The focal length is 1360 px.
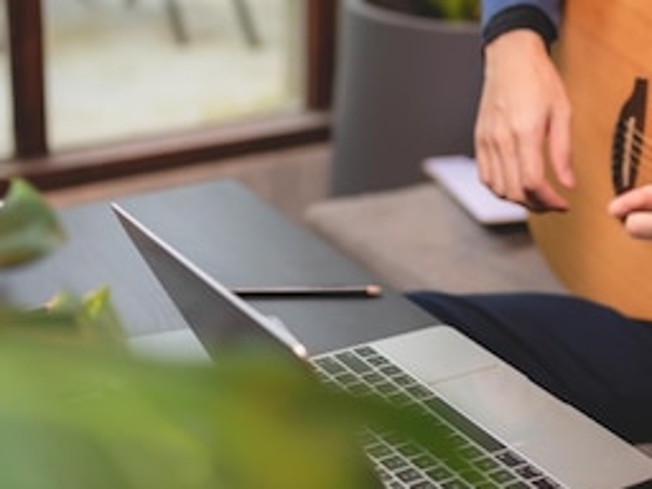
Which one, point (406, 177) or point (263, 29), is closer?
point (406, 177)

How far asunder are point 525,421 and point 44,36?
5.72 feet

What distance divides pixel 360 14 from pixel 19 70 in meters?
0.66

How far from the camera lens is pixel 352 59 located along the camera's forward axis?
248 centimetres

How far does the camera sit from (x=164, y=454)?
269mm

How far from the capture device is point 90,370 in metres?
0.29

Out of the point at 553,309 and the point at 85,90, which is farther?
the point at 85,90

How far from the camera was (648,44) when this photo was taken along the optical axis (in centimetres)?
157

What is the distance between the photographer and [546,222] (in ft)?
6.00

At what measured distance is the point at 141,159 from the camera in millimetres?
2731

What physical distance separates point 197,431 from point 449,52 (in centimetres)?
212

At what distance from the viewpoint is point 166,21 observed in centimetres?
286

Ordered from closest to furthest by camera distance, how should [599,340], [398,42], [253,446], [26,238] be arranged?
1. [253,446]
2. [26,238]
3. [599,340]
4. [398,42]

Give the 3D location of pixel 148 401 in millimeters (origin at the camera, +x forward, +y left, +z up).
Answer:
(276, 35, -31)

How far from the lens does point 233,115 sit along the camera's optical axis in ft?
9.60

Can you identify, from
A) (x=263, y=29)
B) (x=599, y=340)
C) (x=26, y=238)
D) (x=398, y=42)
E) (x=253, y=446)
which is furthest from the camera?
(x=263, y=29)

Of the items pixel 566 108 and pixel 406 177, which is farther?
pixel 406 177

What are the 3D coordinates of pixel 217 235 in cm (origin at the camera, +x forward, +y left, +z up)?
(155, 12, 1)

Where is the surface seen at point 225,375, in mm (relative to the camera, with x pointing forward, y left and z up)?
(279, 20, -26)

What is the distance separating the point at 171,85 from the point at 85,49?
0.72ft

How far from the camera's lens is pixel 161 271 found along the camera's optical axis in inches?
37.3

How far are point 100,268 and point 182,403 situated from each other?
3.87 ft

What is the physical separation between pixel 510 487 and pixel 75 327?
0.69 m
